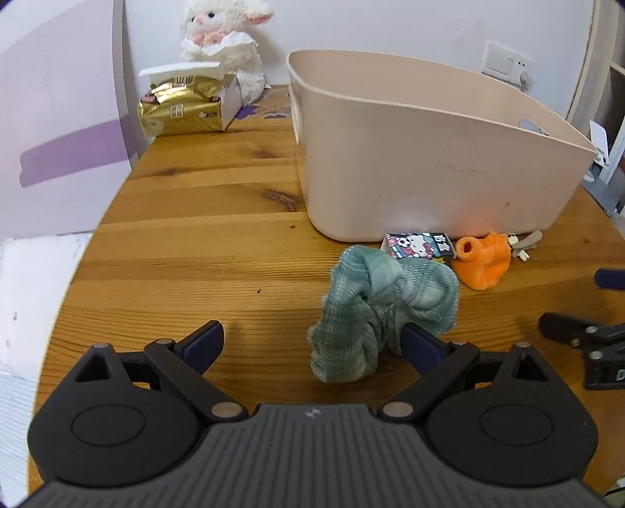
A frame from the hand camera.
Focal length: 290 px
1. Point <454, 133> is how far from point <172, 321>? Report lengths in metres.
0.213
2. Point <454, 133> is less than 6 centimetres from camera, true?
No.
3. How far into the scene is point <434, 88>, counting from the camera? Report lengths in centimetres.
30.5
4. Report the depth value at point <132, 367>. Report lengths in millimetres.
84
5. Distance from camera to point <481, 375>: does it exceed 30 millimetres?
Yes.
